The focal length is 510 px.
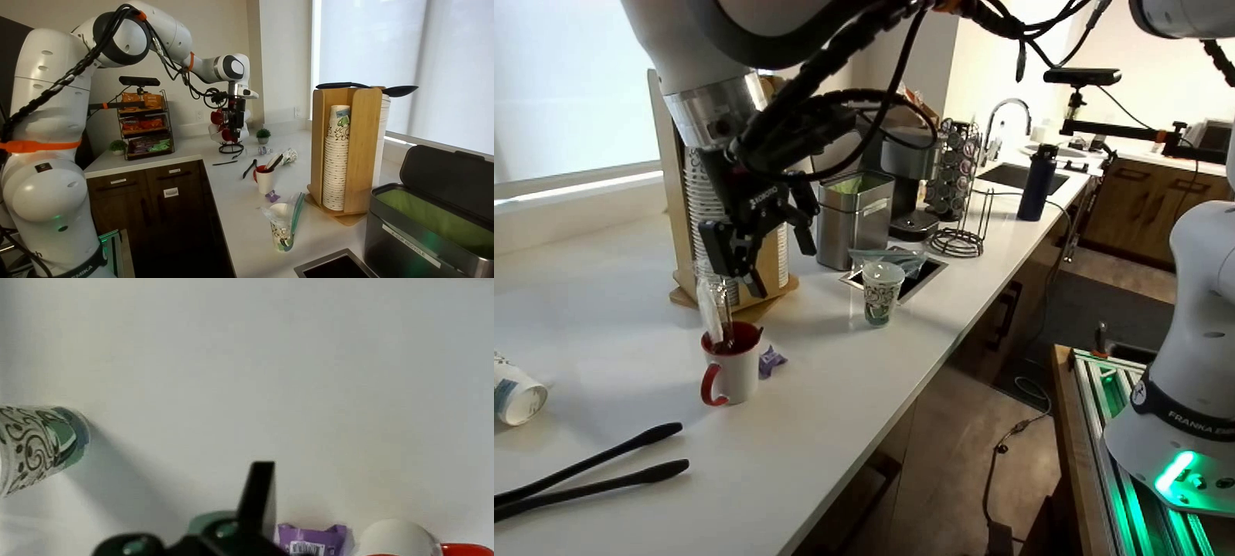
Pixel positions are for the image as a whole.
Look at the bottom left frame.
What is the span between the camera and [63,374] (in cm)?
52.4

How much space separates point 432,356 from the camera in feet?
1.330

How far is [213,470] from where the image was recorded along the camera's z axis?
18.97 inches

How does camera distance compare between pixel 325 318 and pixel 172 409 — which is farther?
pixel 172 409

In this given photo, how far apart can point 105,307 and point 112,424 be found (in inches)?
4.36

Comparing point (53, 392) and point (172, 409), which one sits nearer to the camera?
point (172, 409)

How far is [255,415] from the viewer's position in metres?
0.463

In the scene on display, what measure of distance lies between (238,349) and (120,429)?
0.142 m

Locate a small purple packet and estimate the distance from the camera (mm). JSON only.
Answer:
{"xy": [312, 540], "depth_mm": 434}

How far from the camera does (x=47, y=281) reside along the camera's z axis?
52.0 cm

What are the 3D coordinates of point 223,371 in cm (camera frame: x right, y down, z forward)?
(-2.0, -4.1, 46.9)

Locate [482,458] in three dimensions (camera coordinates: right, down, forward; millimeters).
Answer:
(194, 34, 398)

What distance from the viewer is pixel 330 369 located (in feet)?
1.430

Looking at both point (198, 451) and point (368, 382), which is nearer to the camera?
point (368, 382)

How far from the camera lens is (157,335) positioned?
487 mm

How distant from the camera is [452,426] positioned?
405 mm

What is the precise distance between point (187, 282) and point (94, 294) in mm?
95

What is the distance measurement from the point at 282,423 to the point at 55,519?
261mm
